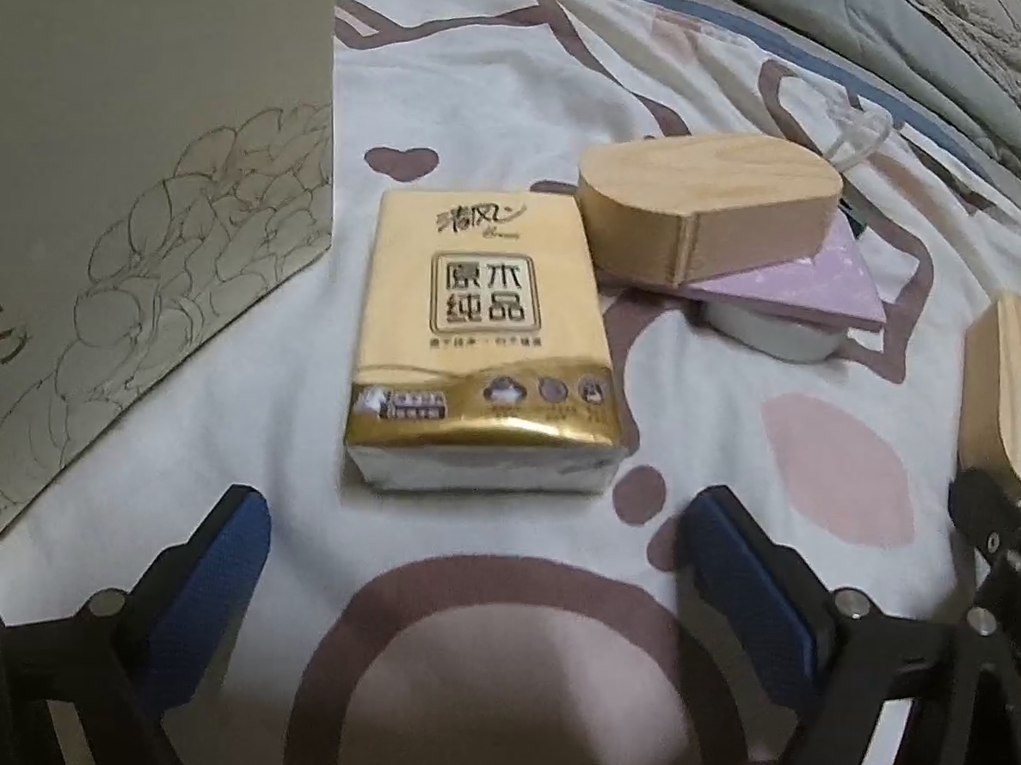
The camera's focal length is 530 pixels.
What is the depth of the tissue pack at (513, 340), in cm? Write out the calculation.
True size ~ 5.1 cm
Edge pixels: (356, 339), (608, 342)
Apparent size = sqrt((608 - 356)**2 + (342 - 339)**2) = 252 px
Distance = focal length * true size / apparent size = 530 * 5.1 / 252 = 10.7 cm
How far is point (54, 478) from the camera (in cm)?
10.1
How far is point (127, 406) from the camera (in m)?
0.114
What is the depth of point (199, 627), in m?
0.072
